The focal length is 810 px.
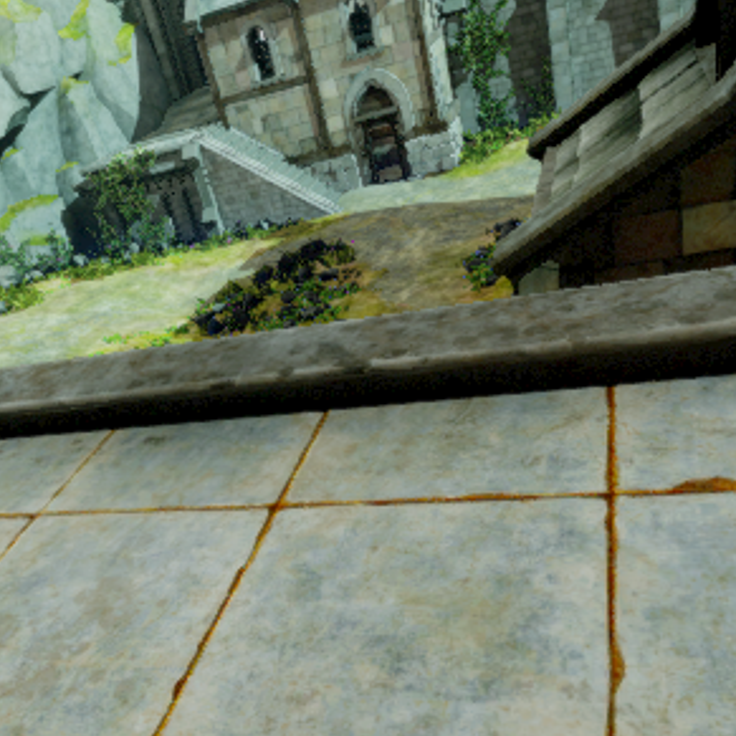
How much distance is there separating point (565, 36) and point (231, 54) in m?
12.6

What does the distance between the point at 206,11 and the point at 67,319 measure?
541 inches

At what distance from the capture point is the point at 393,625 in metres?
2.58

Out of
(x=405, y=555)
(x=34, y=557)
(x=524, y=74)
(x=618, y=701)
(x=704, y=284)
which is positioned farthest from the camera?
(x=524, y=74)

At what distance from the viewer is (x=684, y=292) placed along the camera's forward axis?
380 centimetres

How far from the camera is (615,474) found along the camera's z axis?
3091 millimetres

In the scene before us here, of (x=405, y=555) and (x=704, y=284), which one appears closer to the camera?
(x=405, y=555)

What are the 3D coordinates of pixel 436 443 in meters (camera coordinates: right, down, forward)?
(0.28, 0.34, 3.55)

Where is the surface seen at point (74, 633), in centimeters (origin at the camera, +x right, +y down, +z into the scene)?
(-111, 101, 286)

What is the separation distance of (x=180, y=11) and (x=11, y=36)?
7.87 m

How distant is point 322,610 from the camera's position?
271cm

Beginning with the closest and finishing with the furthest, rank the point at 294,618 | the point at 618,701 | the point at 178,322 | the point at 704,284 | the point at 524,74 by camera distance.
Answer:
the point at 618,701 → the point at 294,618 → the point at 704,284 → the point at 178,322 → the point at 524,74

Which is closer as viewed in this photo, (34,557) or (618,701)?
(618,701)

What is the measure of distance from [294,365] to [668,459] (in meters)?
1.78

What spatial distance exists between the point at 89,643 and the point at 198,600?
43 centimetres

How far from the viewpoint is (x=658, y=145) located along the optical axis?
723 cm

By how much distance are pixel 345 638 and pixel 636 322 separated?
191 cm

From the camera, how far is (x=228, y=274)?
92.1 feet

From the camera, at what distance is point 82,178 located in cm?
3507

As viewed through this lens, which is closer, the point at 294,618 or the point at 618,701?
the point at 618,701

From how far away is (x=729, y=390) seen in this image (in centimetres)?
344

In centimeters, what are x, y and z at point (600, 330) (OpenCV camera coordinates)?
(96, -14, 365)

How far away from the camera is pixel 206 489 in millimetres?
3619
